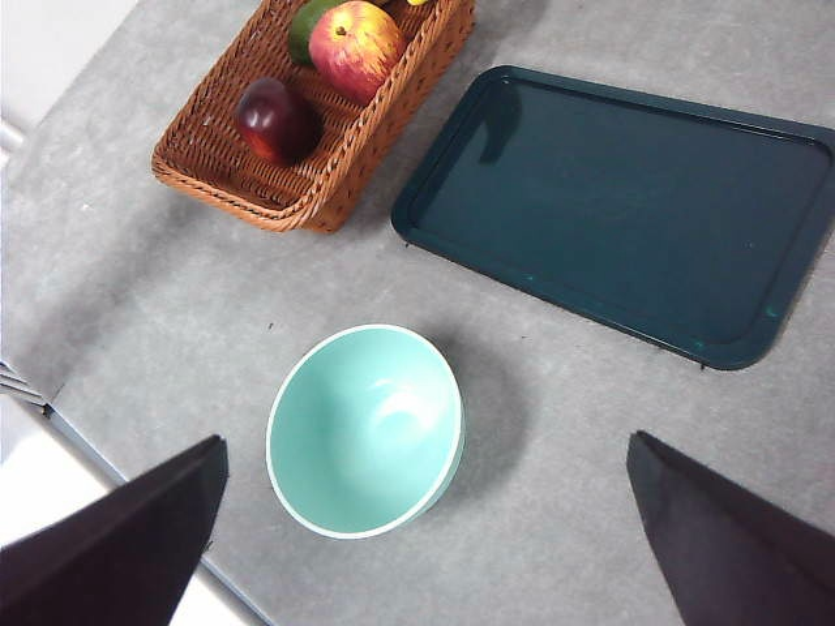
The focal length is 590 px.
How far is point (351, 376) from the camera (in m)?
0.37
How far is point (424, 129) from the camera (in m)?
0.48
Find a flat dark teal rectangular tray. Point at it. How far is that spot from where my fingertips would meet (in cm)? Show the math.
Where the fingertips would meet: pixel (432, 452), depth ≈ 12.3 cm
Flat dark teal rectangular tray: pixel (626, 210), depth ≈ 37.9 cm
Forward = object depth − fingertip depth = 37.9 − 12.3 = 25.6 cm
Right of the fingertips ≈ 12.7 cm
Down from the fingertips ≈ -9.4 cm
Distance = √(forward² + right² + down²) = √(25.6² + 12.7² + (-9.4)²) = 30.1 cm
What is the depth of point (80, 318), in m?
0.54
